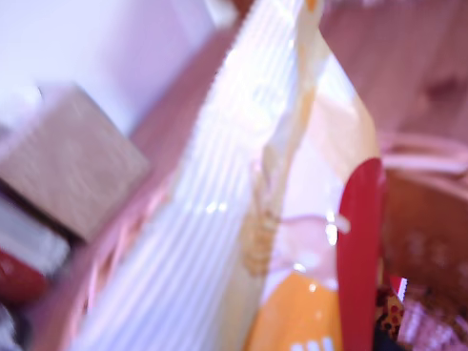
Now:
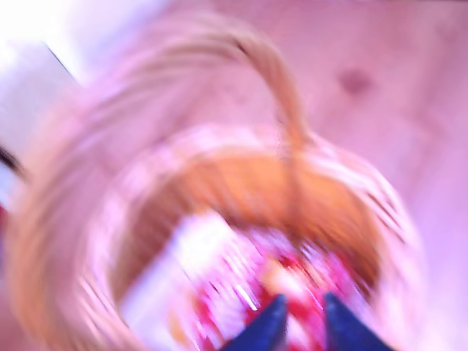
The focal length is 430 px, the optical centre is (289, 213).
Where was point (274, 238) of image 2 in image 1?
hidden
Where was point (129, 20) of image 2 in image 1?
[174, 62]
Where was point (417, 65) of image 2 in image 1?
out of view
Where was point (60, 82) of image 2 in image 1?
[94, 128]
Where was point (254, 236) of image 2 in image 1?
hidden
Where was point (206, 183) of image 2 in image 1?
hidden
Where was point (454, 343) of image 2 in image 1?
out of view
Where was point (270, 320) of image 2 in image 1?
on the gripper
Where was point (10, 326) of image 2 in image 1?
out of view
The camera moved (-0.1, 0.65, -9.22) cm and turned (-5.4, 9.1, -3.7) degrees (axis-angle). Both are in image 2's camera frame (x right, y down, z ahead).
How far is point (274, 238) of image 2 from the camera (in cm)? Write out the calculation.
Match in image 1: hidden, so can't triangulate
Depth: about 35.5 cm
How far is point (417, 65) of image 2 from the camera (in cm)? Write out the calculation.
Match in image 1: out of view, so can't triangulate
Depth: about 46.4 cm
